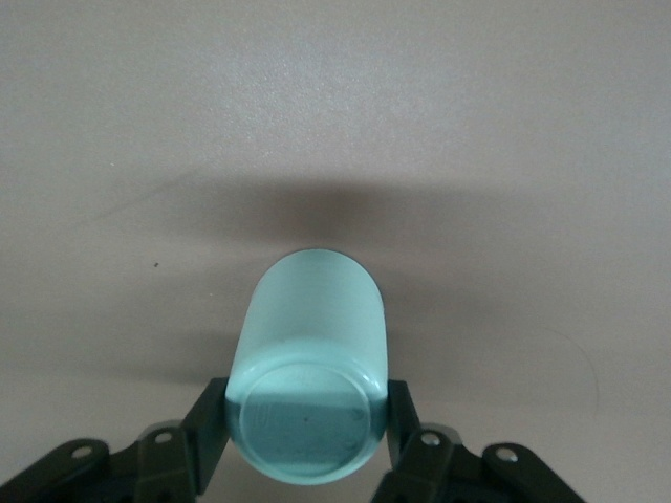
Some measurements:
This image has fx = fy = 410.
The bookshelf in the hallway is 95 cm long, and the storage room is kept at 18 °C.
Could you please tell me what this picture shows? A black two-fingered gripper is holding a light turquoise cup over a plain greyish surface with soft shadows on it.
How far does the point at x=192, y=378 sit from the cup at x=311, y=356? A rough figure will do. 12 cm
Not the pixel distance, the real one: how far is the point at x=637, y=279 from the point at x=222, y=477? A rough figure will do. 25 cm
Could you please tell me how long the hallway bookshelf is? The hallway bookshelf is 95 cm long.
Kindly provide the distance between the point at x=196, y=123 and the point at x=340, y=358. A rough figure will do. 13 cm
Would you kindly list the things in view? Turquoise cup, black gripper fingers, greyish surface
